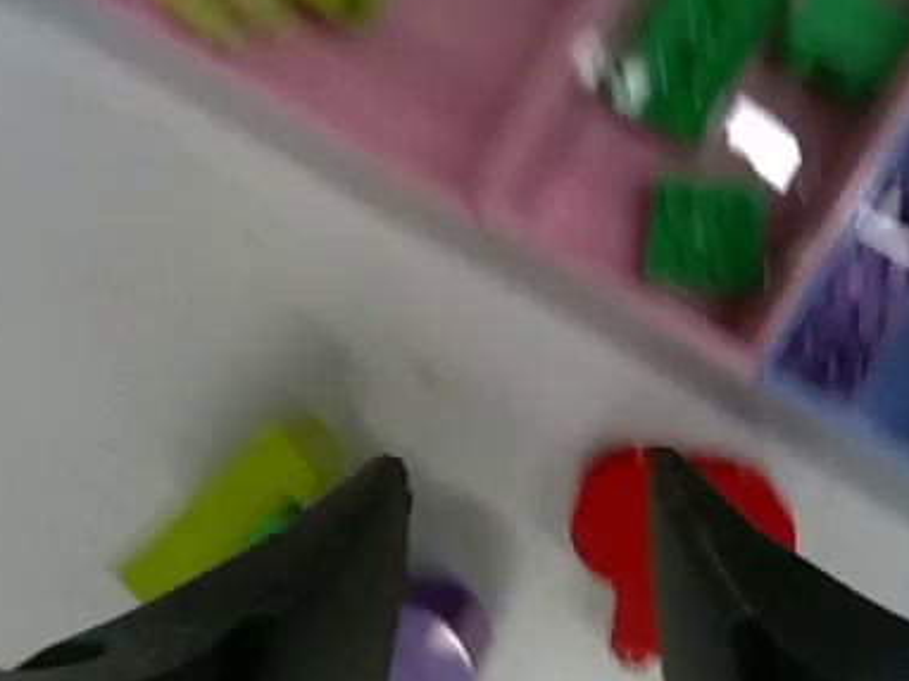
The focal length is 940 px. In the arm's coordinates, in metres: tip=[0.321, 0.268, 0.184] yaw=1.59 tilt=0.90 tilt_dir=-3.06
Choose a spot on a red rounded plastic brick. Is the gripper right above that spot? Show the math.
Red rounded plastic brick: pixel (610, 529)
Going straight down, the gripper lands at: (579, 424)
Gap right in the picture ≈ 0.009 m
Gap up in the picture ≈ -0.028 m
Picture right, in the arm's axes = (cos(yaw), sin(yaw)) = (cos(1.59), sin(1.59)) = (-0.019, 1.000)
Picture up, in the arm's axes = (-sin(yaw), cos(yaw)) = (-1.000, -0.019)
Move = gap right · picture right + gap up · picture up = 0.009 · (-0.019, 1.000) + (-0.028) · (-1.000, -0.019) = (0.028, 0.010) m
Goal = tip + move = (0.321, 0.268) + (0.028, 0.010) = (0.349, 0.278) m
Distance to move = √(0.028² + 0.010²) = 0.030 m
Lined up (within 0.02 m)? 0.030 ≥ 0.02, so no
